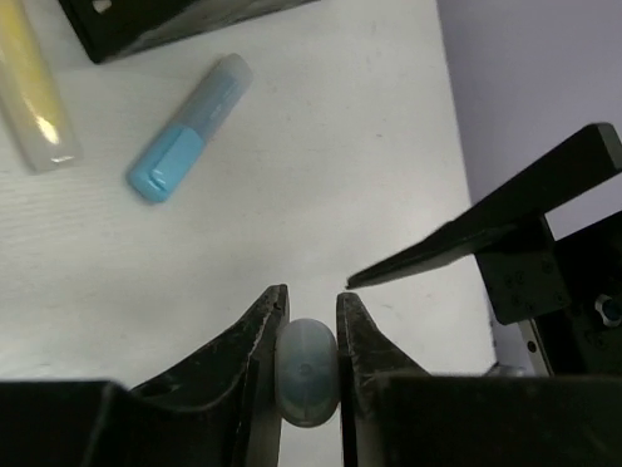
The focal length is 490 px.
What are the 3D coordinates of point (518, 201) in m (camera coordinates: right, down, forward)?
(0.086, -0.013, 0.199)

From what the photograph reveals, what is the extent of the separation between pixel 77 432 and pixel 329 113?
1.310ft

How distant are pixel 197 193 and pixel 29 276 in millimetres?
106

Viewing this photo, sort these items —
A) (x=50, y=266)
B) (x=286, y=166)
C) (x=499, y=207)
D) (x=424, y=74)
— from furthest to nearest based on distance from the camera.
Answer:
(x=424, y=74) > (x=286, y=166) > (x=50, y=266) > (x=499, y=207)

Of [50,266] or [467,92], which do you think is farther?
[467,92]

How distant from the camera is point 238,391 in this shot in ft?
0.25

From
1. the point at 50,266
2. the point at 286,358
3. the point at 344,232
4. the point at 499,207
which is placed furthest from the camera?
the point at 344,232

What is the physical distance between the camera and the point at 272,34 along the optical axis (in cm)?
37.2

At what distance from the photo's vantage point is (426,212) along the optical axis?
525mm

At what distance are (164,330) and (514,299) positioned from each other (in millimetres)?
188

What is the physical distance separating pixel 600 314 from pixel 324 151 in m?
0.25

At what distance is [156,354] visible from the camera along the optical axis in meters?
0.27

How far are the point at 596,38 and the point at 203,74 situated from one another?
0.49 meters

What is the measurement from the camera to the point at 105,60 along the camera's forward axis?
26.3cm

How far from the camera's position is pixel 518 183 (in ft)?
0.66

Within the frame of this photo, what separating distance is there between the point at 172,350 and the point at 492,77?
56.1 cm

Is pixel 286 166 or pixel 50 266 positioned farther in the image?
pixel 286 166

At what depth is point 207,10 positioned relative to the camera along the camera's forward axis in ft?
0.81

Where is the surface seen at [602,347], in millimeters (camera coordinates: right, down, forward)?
(121, 47, 197)

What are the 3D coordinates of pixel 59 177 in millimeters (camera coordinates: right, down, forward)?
(-122, -27, 245)

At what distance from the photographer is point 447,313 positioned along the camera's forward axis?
534 mm

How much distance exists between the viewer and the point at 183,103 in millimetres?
305
